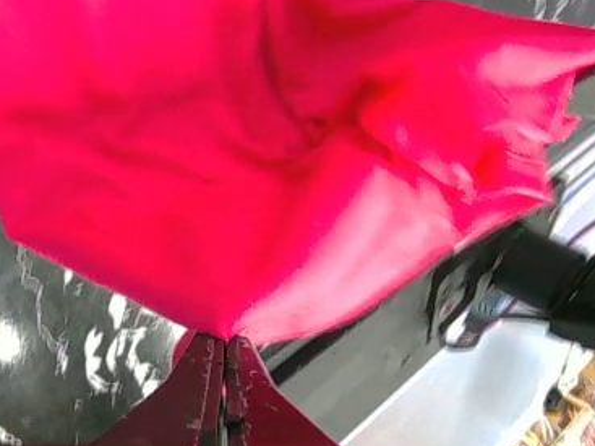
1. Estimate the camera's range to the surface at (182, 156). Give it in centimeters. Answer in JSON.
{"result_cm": 22.2}
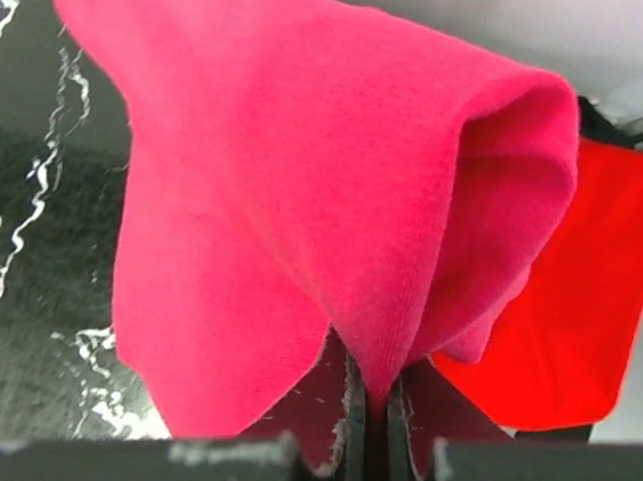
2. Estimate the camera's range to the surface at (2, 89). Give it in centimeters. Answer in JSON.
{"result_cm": 37.6}
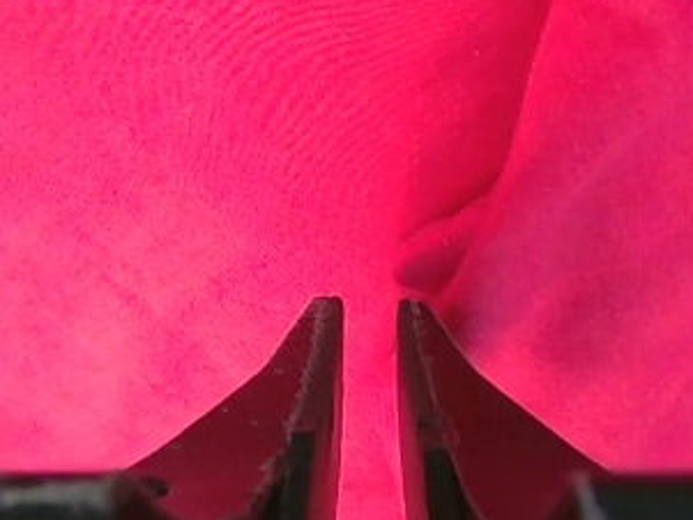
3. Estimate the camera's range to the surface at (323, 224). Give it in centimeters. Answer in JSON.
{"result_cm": 16.1}
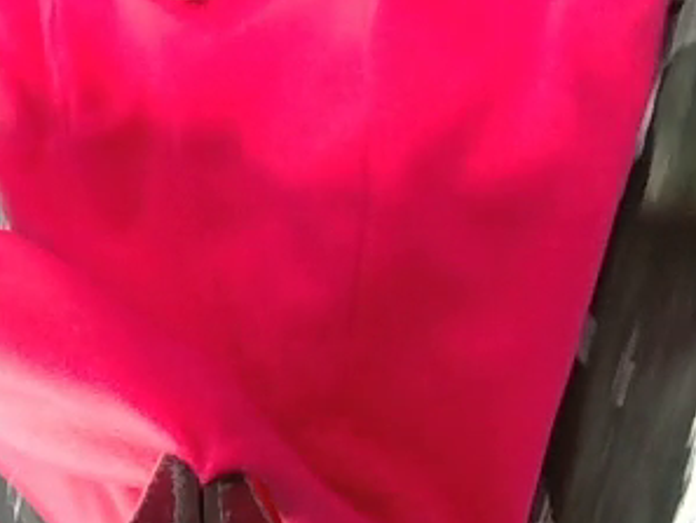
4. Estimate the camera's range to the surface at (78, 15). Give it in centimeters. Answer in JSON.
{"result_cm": 28.6}
